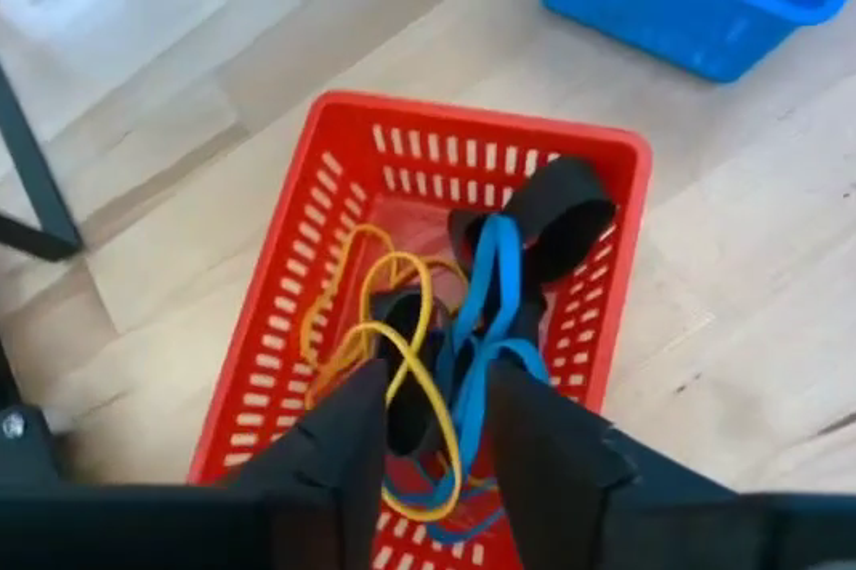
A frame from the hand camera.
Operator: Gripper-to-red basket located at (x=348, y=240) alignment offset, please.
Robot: Left: 2.6 cm, up: 0.2 cm
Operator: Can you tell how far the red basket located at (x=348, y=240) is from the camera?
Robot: ~21.6 cm
